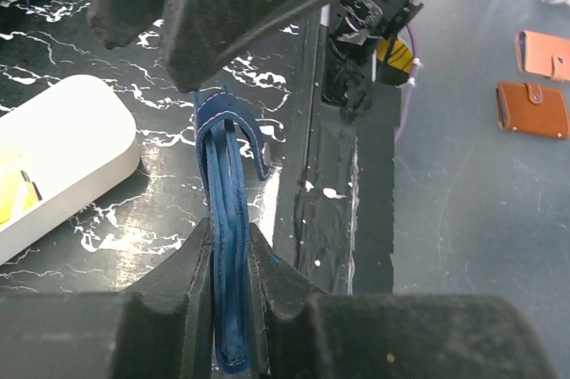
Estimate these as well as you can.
The white tray at (68,133) lies at roughly 441 millimeters from the camera.
The wallet at (532,114) is approximately 110 millimeters in width.
